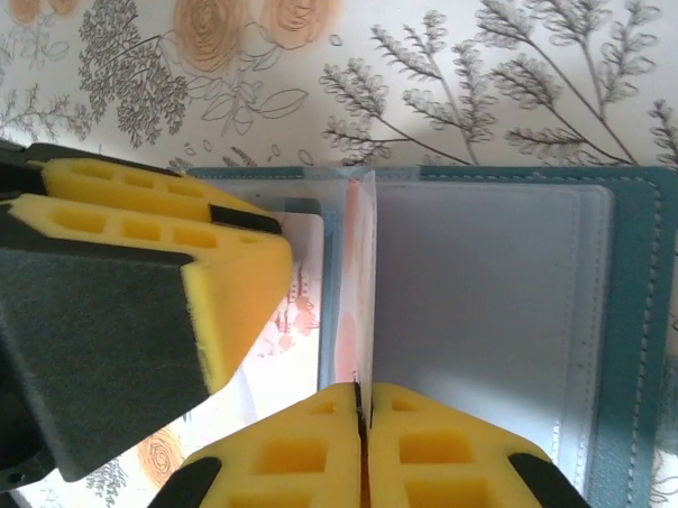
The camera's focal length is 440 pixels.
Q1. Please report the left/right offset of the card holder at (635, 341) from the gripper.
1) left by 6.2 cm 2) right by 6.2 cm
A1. 2

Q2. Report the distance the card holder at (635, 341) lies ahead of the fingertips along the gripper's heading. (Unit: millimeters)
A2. 10 mm

